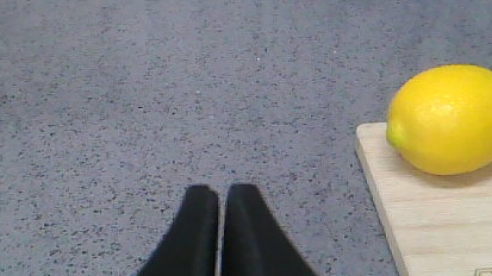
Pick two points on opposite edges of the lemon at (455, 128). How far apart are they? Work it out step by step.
Actual size ~ 6.7 cm
Edges: (455, 64), (455, 174)
Size in pixels = 174 - 64 = 110 px
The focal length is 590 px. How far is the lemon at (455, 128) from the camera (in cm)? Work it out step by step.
Depth = focal length * actual size / size in pixels = 590 * 6.7 / 110 = 35.9 cm
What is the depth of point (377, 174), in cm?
37.7
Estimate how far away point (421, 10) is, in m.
0.613
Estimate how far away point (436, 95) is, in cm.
35.0
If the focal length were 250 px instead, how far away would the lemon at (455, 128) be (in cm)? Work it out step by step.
Depth = focal length * actual size / size in pixels = 250 * 6.7 / 110 = 15.2 cm
